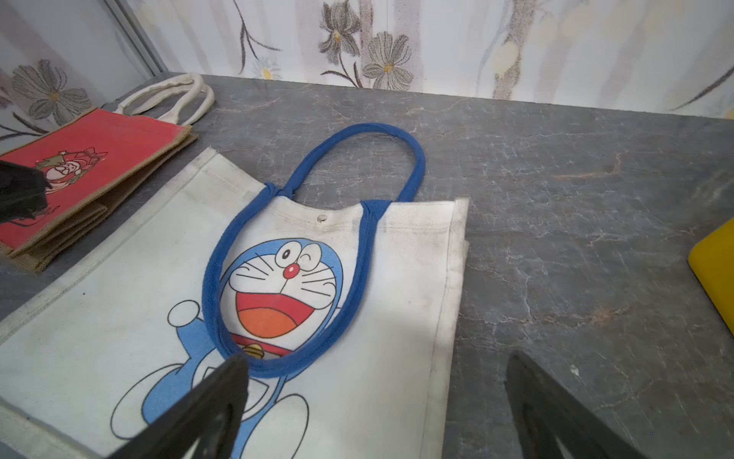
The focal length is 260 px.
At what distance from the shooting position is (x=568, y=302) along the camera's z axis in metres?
0.236

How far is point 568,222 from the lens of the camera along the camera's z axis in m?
0.290

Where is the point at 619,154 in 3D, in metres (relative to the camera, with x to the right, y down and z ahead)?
(0.335, -0.087, 0.351)

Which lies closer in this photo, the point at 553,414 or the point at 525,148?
the point at 553,414

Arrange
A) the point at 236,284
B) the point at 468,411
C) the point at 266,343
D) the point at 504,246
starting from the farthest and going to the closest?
the point at 504,246
the point at 236,284
the point at 266,343
the point at 468,411

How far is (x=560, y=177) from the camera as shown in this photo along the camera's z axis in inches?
13.08

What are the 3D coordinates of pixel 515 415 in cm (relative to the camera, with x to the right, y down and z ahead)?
(4.9, 6.2, 8.9)

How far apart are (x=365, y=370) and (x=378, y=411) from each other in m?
0.027

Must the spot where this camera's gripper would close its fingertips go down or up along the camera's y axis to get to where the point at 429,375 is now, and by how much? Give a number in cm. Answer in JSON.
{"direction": "down", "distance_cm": 5.7}

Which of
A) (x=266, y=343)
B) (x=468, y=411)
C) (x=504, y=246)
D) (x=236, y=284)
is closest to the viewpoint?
(x=468, y=411)

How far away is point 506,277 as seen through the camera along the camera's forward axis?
25.4cm

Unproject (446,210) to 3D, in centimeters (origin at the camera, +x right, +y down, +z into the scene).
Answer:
(6.5, -1.1, 22.8)

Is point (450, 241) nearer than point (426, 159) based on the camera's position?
Yes

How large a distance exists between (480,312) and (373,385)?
4.40 inches

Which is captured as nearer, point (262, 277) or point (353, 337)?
point (353, 337)

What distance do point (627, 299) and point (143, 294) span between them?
45.3 cm

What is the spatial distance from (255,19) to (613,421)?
2.384 ft

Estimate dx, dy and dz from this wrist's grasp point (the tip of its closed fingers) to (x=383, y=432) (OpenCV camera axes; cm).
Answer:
(0.7, 8.6, 8.6)

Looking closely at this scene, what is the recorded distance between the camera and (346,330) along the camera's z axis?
0.219 m

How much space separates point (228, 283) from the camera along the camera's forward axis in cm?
25.6

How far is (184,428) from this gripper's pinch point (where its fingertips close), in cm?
5.7

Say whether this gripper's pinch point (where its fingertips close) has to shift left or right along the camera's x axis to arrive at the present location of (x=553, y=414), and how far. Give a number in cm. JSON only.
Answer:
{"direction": "right", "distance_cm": 4.9}

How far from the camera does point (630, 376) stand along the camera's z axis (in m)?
0.199

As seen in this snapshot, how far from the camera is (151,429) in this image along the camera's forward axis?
0.062 meters

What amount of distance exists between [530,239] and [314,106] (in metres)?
0.413

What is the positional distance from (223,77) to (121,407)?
620 millimetres

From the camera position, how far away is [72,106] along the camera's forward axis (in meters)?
0.529
